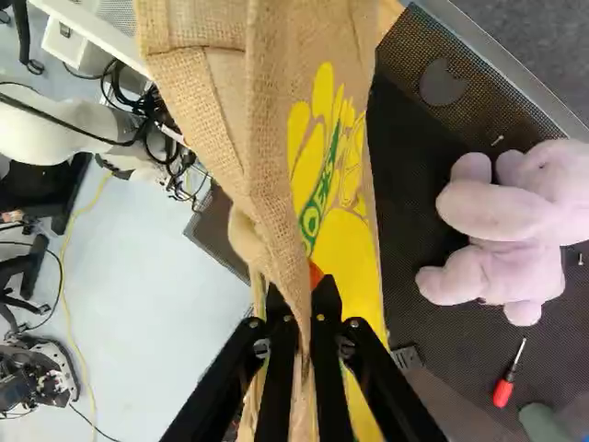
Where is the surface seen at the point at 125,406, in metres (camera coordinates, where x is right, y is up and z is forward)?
(-1.353, -1.337, 1.622)

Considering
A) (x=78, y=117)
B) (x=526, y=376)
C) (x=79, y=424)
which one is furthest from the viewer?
(x=79, y=424)

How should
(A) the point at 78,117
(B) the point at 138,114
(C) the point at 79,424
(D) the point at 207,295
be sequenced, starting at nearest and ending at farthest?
(A) the point at 78,117
(B) the point at 138,114
(D) the point at 207,295
(C) the point at 79,424

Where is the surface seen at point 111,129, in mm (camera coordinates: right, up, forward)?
(-461, 243, 519)

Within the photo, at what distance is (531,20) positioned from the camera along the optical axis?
28.0cm

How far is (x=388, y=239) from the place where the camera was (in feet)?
1.51

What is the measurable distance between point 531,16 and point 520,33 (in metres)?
0.04

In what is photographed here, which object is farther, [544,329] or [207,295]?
[207,295]

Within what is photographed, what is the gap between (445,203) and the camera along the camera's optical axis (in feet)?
1.20

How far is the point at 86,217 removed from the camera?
4.363 feet

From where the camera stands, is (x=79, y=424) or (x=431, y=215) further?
(x=79, y=424)

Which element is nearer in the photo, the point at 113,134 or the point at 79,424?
the point at 113,134

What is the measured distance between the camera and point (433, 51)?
0.38 meters

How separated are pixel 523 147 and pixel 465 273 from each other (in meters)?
0.25

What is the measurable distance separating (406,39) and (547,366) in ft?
2.44

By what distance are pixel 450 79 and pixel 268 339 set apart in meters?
0.50

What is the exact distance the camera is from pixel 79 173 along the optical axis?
4.103 feet

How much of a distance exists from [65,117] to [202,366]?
154.7 centimetres

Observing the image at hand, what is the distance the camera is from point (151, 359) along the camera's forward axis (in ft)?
4.89

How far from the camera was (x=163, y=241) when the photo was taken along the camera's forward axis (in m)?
1.29

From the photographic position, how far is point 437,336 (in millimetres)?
493

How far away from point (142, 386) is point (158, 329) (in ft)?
1.75

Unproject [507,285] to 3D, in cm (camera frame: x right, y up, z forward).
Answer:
(30.6, -8.3, 32.7)
